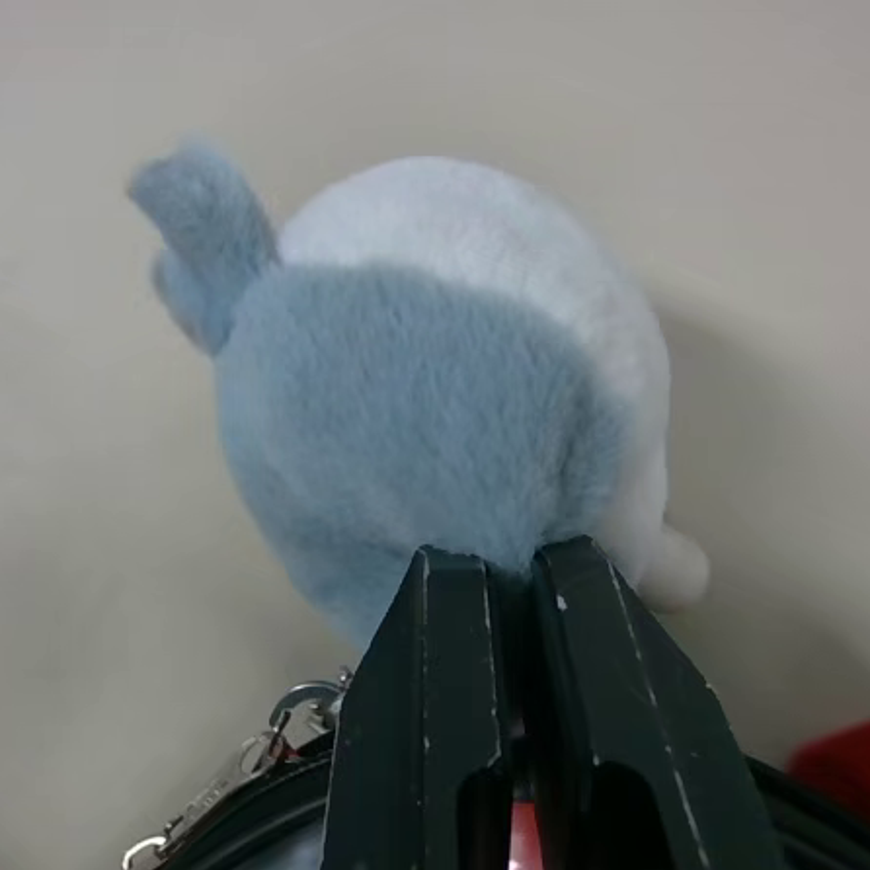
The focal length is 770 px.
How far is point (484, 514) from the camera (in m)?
0.09
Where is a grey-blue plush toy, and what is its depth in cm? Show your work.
Location: (441, 365)
Endpoints: (220, 417), (661, 332)
Size in pixels = sqrt((661 - 220)^2 + (417 - 332)^2) = 449 px
Real size: about 5.6 cm
Distance = focal length * real size / size in pixels = 770 * 5.6 / 449 = 9.6 cm
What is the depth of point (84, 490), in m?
0.17
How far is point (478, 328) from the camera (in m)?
0.09
